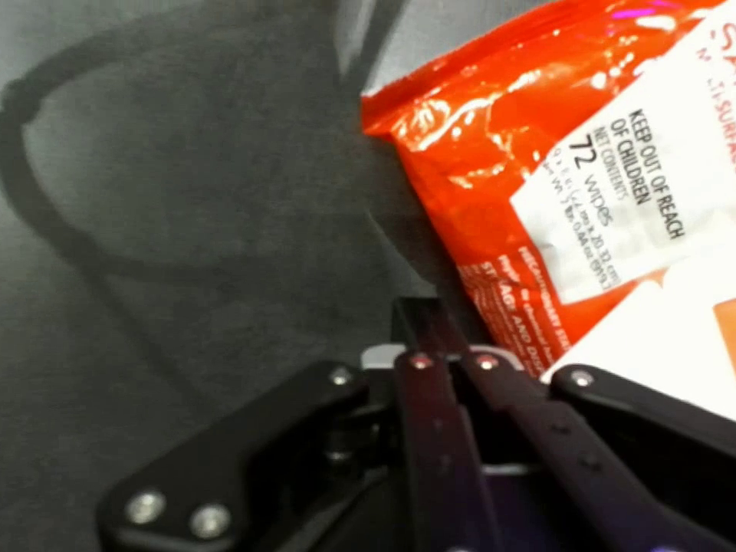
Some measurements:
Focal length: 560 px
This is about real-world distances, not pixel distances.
**Question:** How long would a straight line from the spot at (709,73) to the spot at (335,112) be?
**Answer:** 10.3 centimeters

**Question:** Where along the depth axis is the spot at (709,73), counting from the camera?
**Answer:** 15.8 centimeters

**Question:** From the camera's point of view, which is nearer: the spot at (103,425) or the spot at (416,343)?
**Answer:** the spot at (416,343)

**Question:** When you look at this picture and think about how far things are from the camera, which would you say is nearer, the spot at (642,390) or the spot at (730,346)?
**Answer:** the spot at (642,390)

